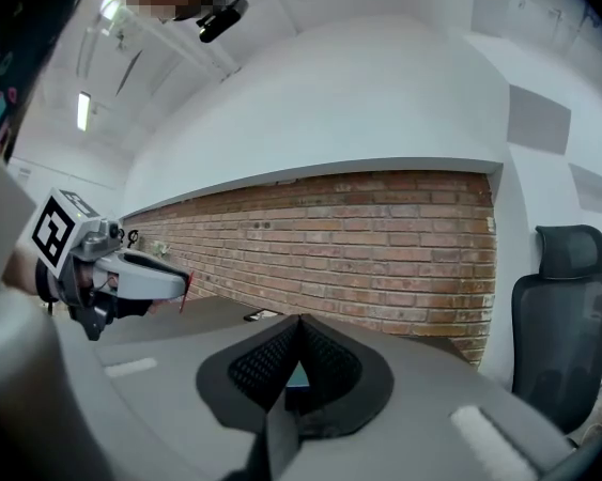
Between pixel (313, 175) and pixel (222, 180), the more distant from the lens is pixel (222, 180).
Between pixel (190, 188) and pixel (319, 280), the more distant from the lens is pixel (190, 188).
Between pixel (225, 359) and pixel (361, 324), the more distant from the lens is pixel (361, 324).
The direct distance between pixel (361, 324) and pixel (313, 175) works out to 26.2 inches.
